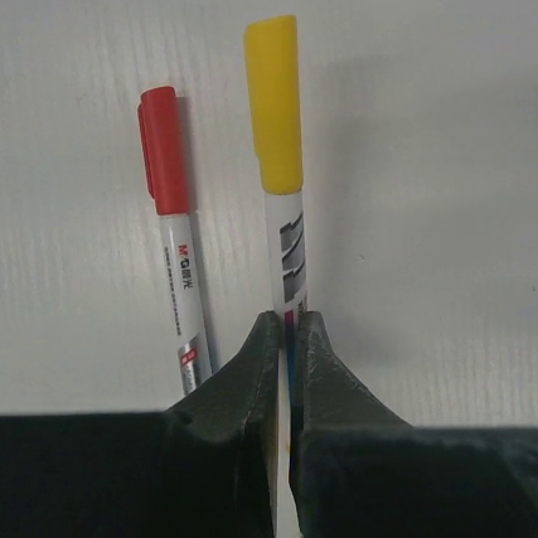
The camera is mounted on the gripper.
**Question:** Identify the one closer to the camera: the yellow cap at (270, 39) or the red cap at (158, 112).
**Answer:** The yellow cap.

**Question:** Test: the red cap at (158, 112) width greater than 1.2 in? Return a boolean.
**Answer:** False

